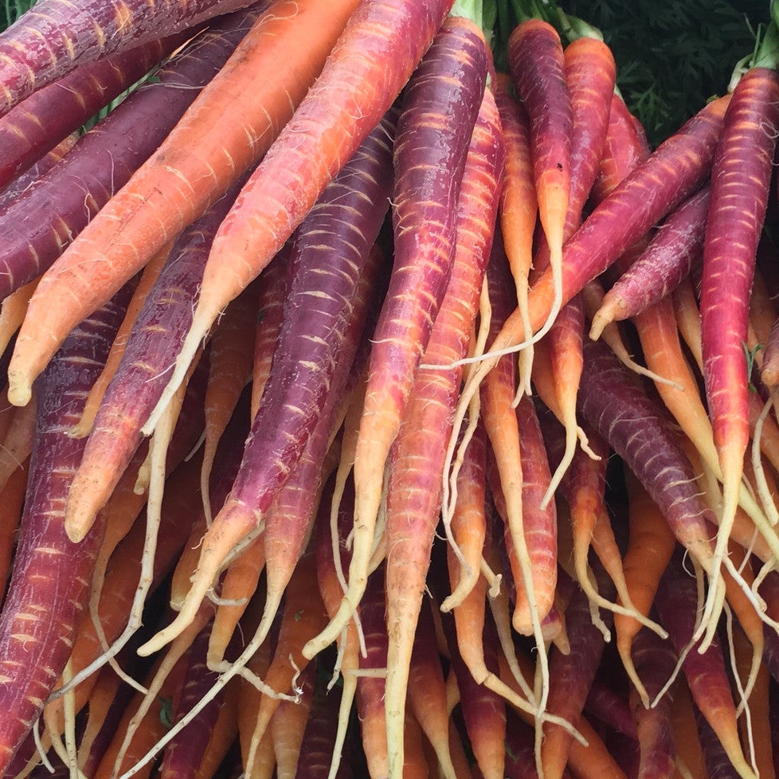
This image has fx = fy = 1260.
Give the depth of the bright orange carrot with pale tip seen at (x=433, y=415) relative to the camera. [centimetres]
approx. 32.9 centimetres
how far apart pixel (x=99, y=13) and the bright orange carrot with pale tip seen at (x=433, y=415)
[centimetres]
approx. 12.7 centimetres
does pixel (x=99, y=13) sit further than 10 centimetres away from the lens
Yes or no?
yes
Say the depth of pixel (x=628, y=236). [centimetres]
approx. 37.3 centimetres
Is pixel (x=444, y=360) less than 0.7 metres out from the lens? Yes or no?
yes
